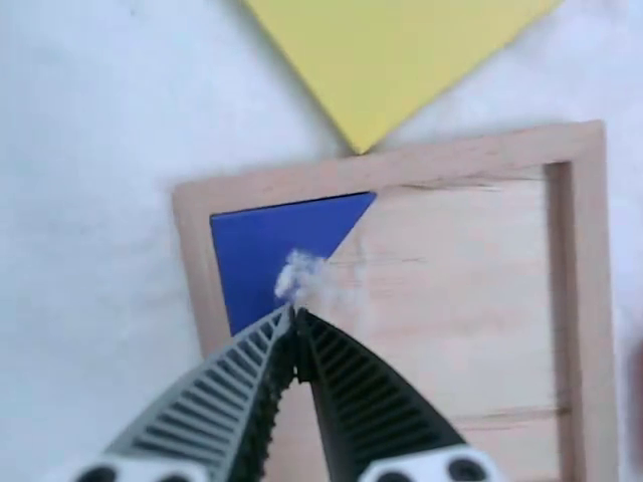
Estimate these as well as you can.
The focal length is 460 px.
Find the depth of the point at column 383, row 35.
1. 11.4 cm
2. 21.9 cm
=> 1
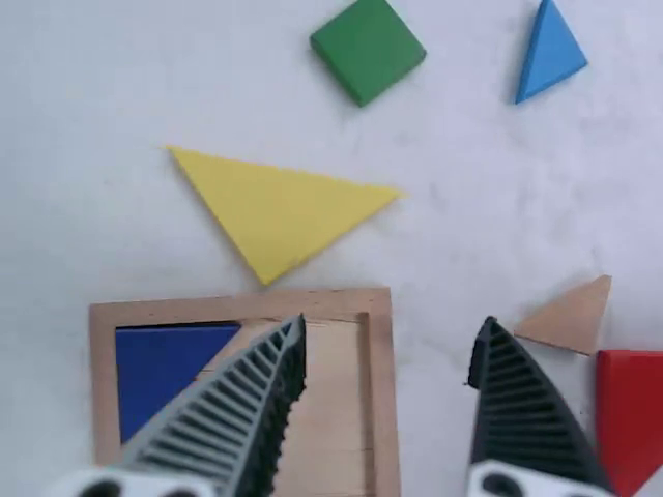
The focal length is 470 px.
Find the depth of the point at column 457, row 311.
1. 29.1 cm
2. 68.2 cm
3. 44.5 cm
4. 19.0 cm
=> 4
